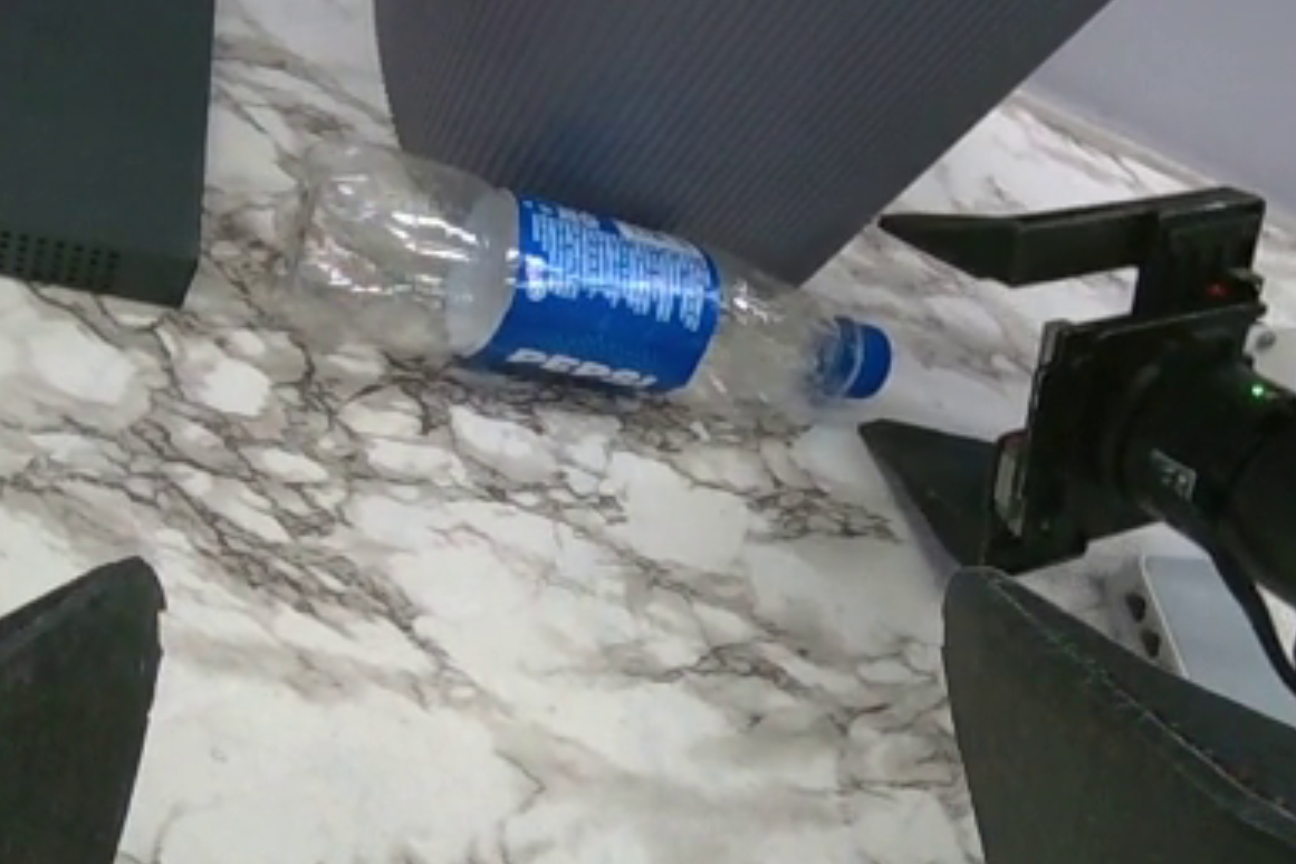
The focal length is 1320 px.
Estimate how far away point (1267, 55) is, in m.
0.751
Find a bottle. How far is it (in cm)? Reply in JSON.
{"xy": [416, 262], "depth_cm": 41.5}
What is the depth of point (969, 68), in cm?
44.1
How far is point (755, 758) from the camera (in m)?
0.422
